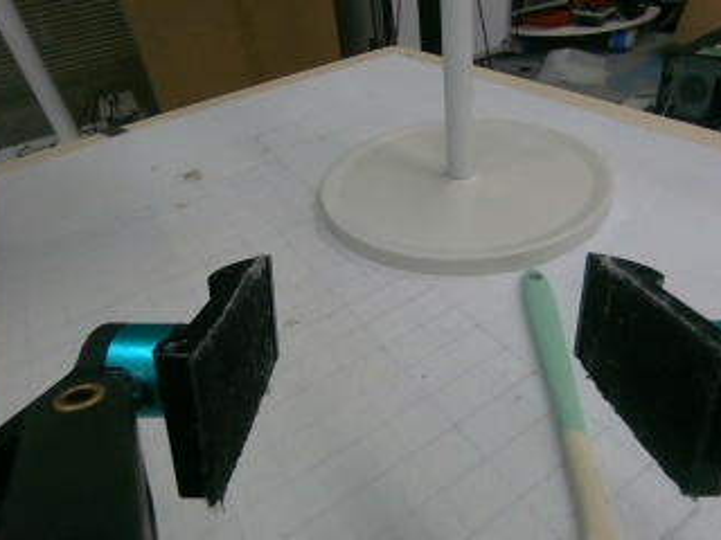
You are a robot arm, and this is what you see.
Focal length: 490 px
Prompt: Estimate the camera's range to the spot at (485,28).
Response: About 2.27 m.

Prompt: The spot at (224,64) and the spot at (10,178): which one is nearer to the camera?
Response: The spot at (10,178).

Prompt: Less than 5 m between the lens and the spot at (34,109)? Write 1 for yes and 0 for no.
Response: 1

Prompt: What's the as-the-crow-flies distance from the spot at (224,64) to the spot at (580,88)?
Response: About 1.53 m.

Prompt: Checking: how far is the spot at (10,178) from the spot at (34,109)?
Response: About 2.29 m.

